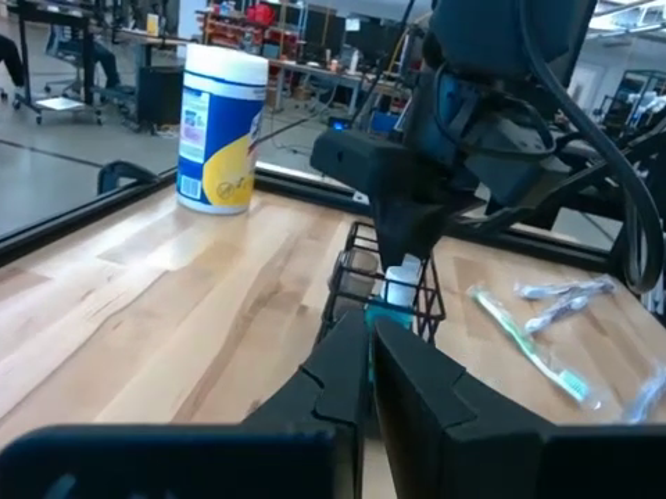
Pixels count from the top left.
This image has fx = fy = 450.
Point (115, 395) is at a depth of 0.332 m.
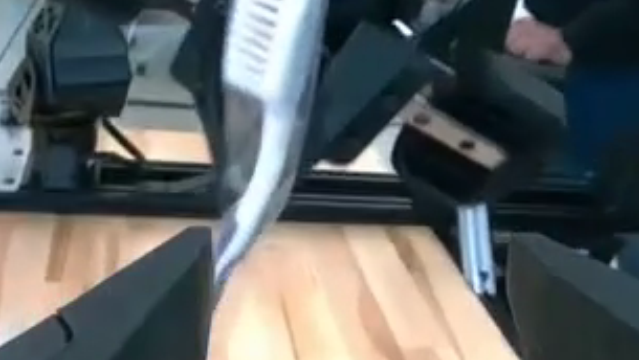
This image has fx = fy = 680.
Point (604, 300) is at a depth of 0.082 m.
